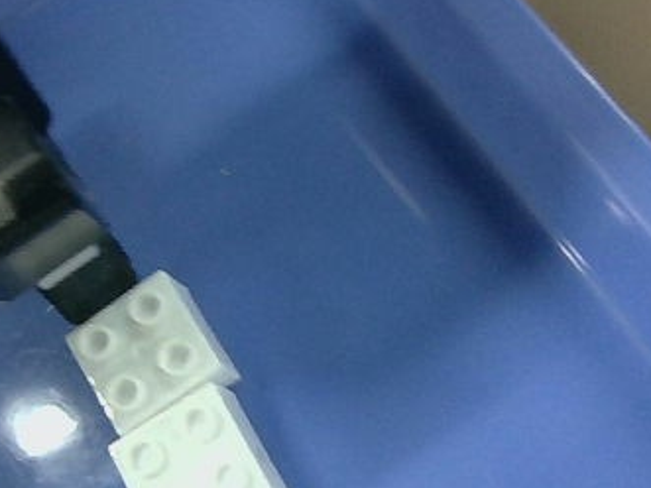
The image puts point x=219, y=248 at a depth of 257 mm.
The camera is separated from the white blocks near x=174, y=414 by 223 mm.
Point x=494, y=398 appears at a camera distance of 231 mm.
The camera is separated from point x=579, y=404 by 227 mm.
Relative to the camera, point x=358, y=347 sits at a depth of 241 mm.
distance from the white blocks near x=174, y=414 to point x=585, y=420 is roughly 100 mm
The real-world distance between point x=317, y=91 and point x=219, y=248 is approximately 54 mm.
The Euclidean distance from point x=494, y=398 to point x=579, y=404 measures 20 mm.
